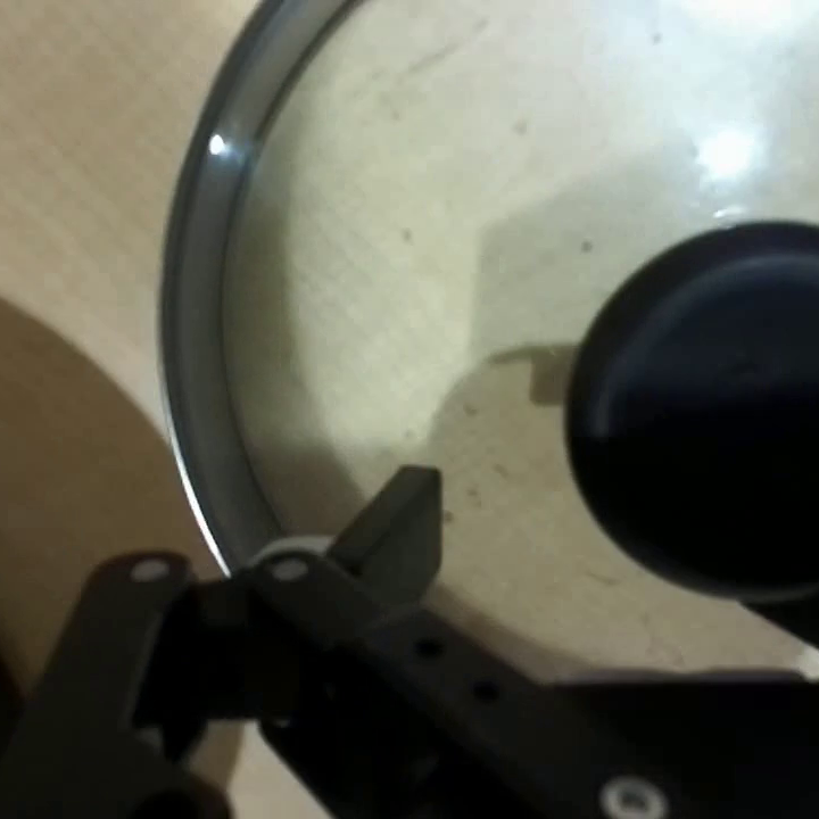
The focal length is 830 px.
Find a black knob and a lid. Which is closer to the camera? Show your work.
Black knob: at (768, 382), depth ≈ 12.0 cm
Lid: at (474, 163), depth ≈ 19.3 cm
Compare the depths: 12.0 < 19.3
Closer: black knob
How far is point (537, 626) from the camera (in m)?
0.216
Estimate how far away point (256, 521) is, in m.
0.212
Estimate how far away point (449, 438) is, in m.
0.207
